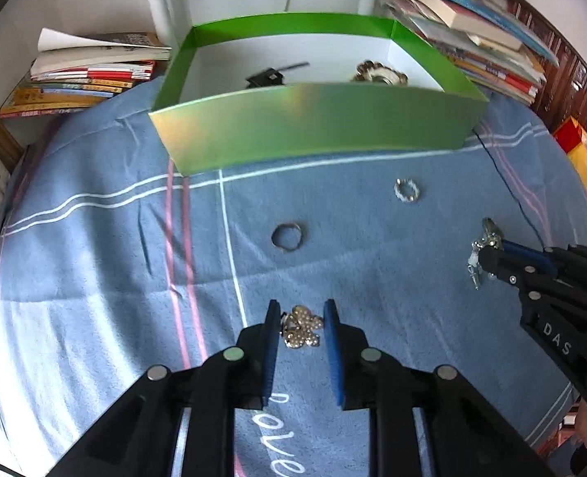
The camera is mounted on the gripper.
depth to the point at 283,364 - 13.8 cm
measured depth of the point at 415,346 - 14.0 cm
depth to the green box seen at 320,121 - 16.8 cm
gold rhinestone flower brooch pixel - 302,330
